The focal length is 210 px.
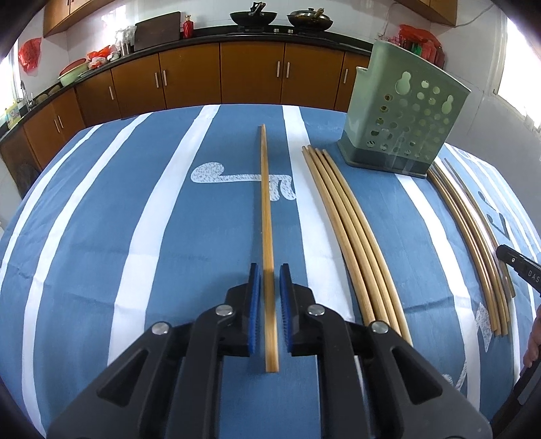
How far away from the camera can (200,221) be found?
0.510 ft

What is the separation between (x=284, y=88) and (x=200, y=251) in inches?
51.53

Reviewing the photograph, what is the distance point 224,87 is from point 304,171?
47.72 inches

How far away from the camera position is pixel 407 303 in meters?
0.12

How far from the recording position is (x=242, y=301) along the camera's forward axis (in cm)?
8.7

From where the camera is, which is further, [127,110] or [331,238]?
[127,110]

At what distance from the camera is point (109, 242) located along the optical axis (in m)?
0.14

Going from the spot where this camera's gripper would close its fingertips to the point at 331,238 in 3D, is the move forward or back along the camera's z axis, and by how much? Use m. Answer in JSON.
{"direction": "forward", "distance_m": 0.021}

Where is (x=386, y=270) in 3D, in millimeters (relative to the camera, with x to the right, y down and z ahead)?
(85, 36, 130)

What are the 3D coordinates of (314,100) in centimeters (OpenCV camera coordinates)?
(29.6, -79.8, 119.3)

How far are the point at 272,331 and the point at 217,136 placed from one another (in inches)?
8.82

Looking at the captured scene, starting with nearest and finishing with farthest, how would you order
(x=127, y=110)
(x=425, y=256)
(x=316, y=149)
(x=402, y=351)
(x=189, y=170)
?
1. (x=402, y=351)
2. (x=425, y=256)
3. (x=189, y=170)
4. (x=316, y=149)
5. (x=127, y=110)

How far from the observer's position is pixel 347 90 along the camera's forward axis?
44.39 inches

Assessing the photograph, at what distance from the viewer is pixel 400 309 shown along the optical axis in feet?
0.36

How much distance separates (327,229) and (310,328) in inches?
3.81

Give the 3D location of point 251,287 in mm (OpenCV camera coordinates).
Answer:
(-9, 32, 97)

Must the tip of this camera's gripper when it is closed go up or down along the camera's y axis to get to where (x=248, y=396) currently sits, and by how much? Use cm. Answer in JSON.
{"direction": "down", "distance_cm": 6.0}

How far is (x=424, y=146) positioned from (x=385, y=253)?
152 millimetres

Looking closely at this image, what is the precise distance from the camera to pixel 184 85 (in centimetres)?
101.5

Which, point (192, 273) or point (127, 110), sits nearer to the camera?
point (192, 273)

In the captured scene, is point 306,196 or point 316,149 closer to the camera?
point 306,196

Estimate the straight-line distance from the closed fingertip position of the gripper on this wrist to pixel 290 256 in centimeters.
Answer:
2.1

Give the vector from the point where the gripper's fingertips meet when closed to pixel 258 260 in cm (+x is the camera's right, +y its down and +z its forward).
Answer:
(-0.7, -0.8, 0.7)

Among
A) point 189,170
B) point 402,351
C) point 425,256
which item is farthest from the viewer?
point 189,170

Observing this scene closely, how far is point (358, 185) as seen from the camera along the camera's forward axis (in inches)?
7.70

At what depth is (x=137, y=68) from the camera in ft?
2.73

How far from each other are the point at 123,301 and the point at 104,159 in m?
0.21
